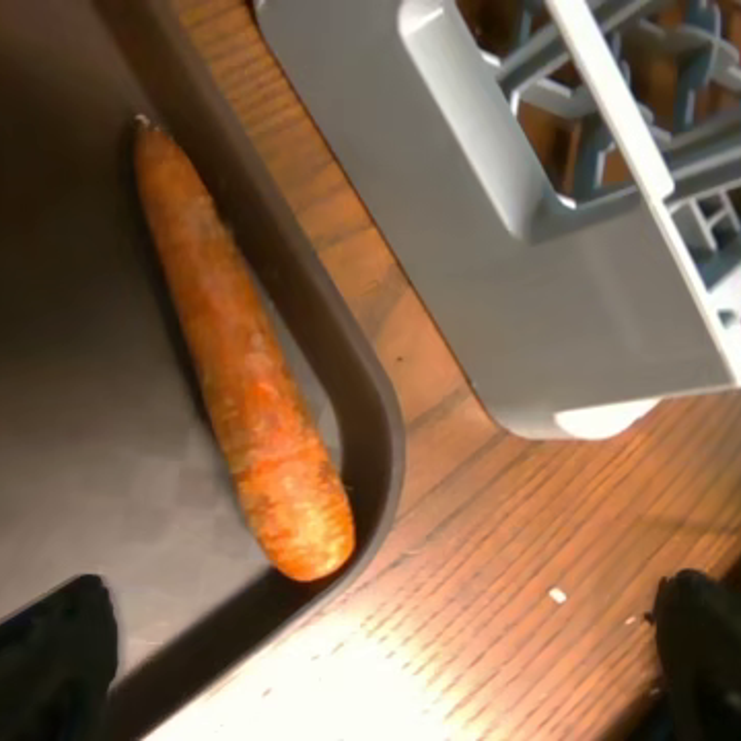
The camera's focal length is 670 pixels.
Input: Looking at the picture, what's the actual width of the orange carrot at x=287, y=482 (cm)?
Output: 2.1
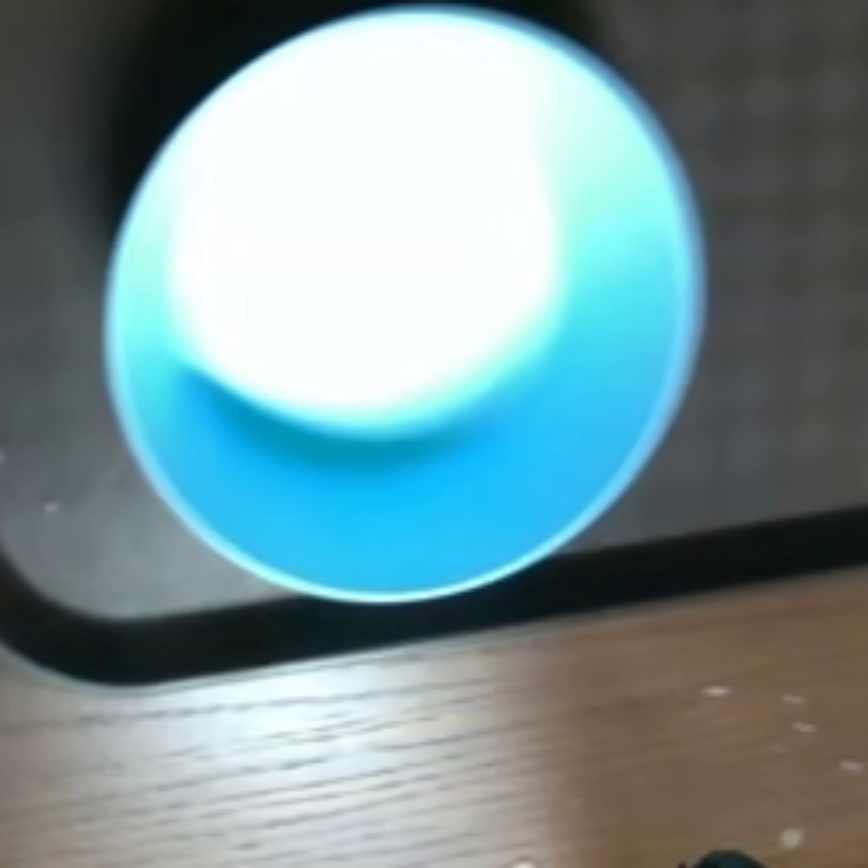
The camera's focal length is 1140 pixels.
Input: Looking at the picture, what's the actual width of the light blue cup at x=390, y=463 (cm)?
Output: 12.0
